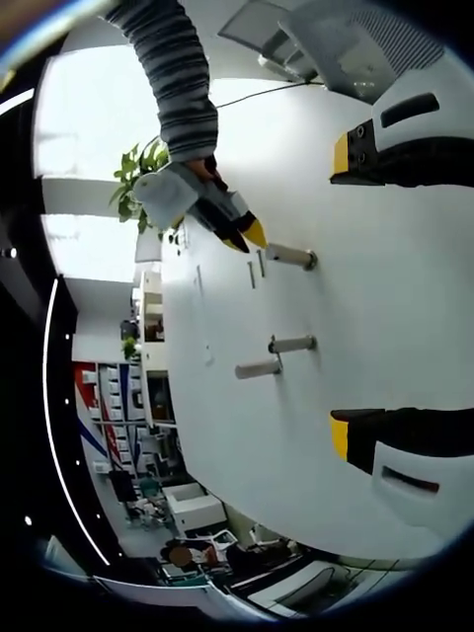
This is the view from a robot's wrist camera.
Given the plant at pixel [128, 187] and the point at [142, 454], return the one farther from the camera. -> The point at [142, 454].
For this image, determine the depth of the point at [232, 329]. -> About 420 mm.
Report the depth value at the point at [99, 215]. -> About 2355 mm.
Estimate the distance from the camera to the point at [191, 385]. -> About 648 mm.
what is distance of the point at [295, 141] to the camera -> About 271 mm.
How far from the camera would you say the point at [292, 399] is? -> About 262 mm.
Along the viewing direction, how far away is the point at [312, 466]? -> About 209 mm.
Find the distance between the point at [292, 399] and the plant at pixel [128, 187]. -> About 925 mm.
